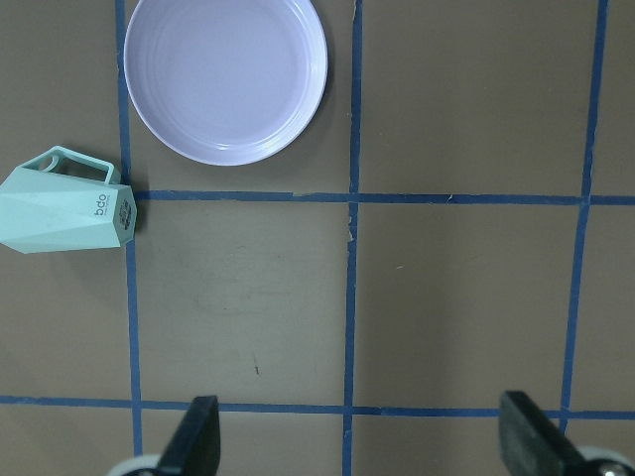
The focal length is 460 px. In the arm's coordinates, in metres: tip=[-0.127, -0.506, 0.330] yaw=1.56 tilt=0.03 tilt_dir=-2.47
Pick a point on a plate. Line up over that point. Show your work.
Plate: at (225, 74)
Spot straight below the gripper: (340, 265)
Offset right in the image ≈ -0.113 m
Offset up in the image ≈ 0.201 m
Image right, in the arm's axes = (cos(yaw), sin(yaw)) = (cos(1.56), sin(1.56)) = (0.011, 1.000)
Image up, in the arm's axes = (-sin(yaw), cos(yaw)) = (-1.000, 0.011)
Move = offset right * image right + offset up * image up = -0.113 * (0.011, 1.000) + 0.201 * (-1.000, 0.011) = (-0.202, -0.111) m
Goal = tip + move = (-0.127, -0.506) + (-0.202, -0.111) = (-0.329, -0.617) m
Length of the move = sqrt((-0.202)^2 + (-0.111)^2) = 0.230 m
Lined up before moving (within 0.02 m)? 0.230 >= 0.02, so no
